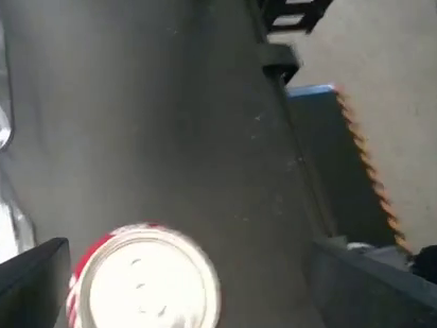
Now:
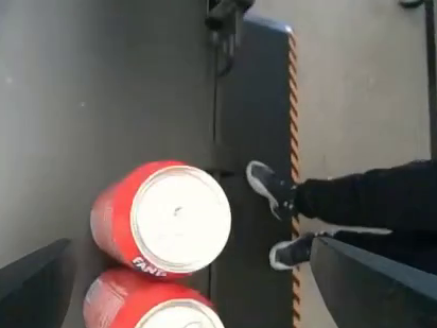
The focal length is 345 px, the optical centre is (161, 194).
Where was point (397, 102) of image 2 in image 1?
out of view
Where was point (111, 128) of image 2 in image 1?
out of view
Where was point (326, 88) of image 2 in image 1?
[397, 130]
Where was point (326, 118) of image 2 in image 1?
[410, 162]
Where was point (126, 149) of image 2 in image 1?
out of view
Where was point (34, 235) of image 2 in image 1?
out of view
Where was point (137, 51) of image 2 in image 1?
out of view
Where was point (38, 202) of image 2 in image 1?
out of view
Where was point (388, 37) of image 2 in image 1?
out of view
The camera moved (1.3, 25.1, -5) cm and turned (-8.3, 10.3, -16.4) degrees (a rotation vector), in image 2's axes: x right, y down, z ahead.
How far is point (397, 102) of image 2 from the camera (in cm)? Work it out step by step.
Match in image 1: out of view, so can't triangulate
Estimated depth: about 165.8 cm
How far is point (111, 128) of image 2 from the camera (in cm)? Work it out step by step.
Match in image 1: out of view, so can't triangulate
Estimated depth: about 29.6 cm
